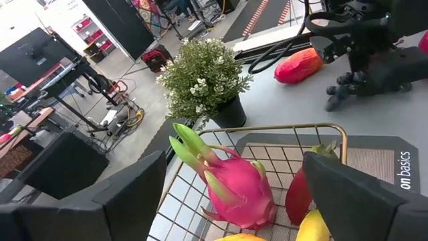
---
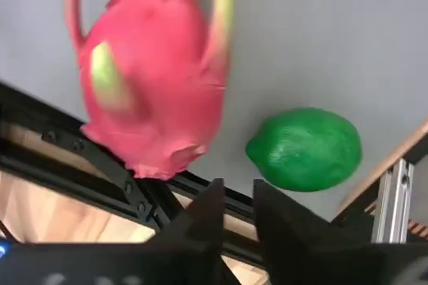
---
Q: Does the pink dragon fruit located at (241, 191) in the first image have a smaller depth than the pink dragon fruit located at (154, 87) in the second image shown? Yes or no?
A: No
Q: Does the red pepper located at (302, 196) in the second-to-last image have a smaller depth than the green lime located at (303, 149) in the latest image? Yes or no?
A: No
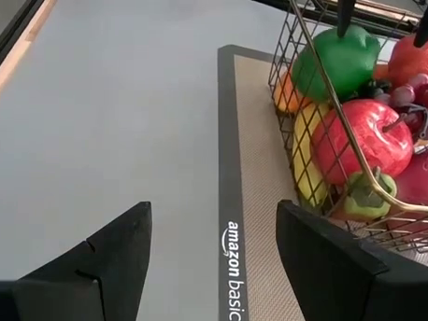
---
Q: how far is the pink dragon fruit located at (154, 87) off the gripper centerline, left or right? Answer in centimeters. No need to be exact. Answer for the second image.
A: 4 cm left
